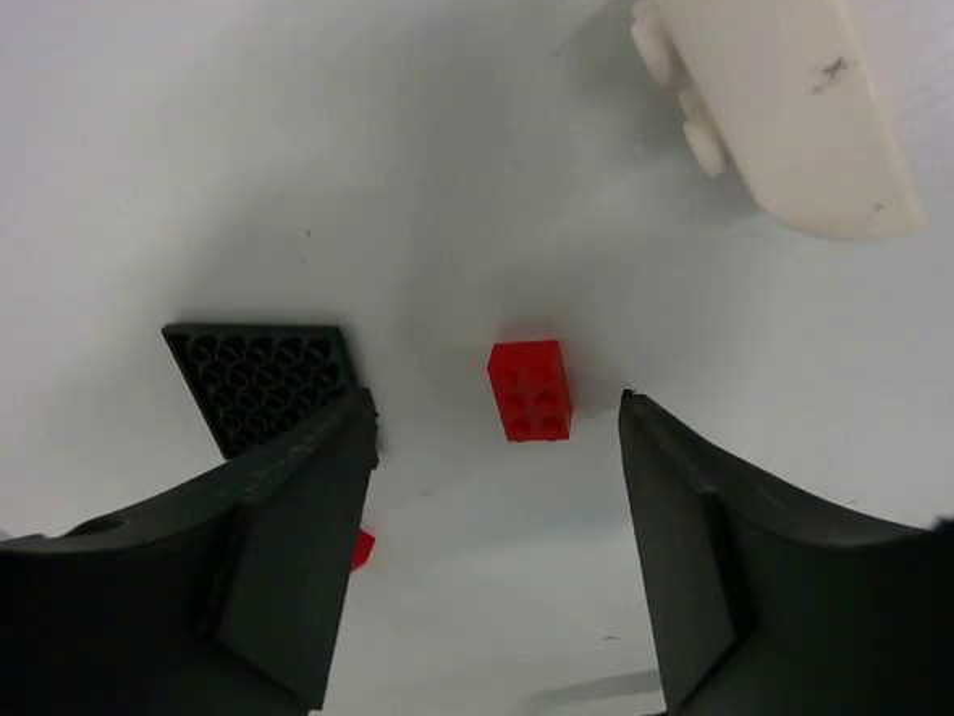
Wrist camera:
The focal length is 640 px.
Imagine walking toward the camera from a point far beyond both objects along its line of sight. Which would you reach first, the red lego at (531, 390) or the cream-white lego at (776, 78)?
a) the cream-white lego b) the red lego
b
On a slide of this picture viewed from its printed side, which way from the cream-white lego at (776, 78) is the red lego at (531, 390), right or left?
a) left b) right
a
Were the cream-white lego at (776, 78) swapped with the red lego at (531, 390), would the cream-white lego at (776, 78) move toward the right side of the frame?
a) yes b) no
b
A robot reported the red lego at (531, 390) as the more distant object compared with the cream-white lego at (776, 78). Was that report accurate?
a) yes b) no
a
